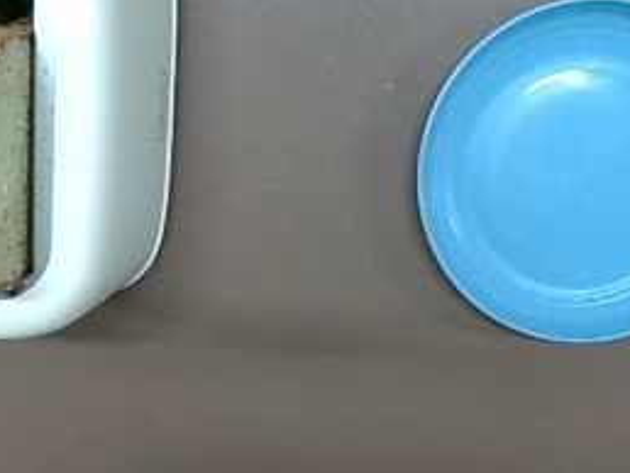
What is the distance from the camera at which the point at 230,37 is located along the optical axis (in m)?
0.57

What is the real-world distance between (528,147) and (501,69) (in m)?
0.05

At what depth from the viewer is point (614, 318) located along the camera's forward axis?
57.1 centimetres

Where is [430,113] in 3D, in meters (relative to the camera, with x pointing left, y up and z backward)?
(-0.065, 0.068, -0.547)

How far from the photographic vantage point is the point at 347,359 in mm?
597

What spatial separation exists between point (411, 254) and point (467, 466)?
0.475ft

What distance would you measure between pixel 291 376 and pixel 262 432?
0.04m

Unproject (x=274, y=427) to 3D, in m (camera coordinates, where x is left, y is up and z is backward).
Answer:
(0.026, -0.125, -0.605)

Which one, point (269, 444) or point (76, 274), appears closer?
point (76, 274)

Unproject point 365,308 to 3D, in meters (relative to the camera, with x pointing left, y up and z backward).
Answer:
(-0.031, -0.046, -0.592)

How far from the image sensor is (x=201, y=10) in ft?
1.87

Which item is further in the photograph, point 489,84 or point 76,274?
point 489,84

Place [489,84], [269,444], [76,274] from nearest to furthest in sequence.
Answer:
[76,274], [489,84], [269,444]

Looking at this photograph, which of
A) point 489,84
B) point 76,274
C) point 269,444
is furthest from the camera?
point 269,444

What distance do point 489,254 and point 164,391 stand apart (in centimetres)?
22.3

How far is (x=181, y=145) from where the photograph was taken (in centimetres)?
58.2

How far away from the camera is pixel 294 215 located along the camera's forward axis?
1.922 ft

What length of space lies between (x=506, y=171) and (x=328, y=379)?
0.17 meters

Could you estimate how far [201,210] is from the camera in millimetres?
587

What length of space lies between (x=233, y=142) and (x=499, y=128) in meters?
0.16

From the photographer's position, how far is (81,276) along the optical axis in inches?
17.24

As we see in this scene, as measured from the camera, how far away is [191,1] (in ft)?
1.87
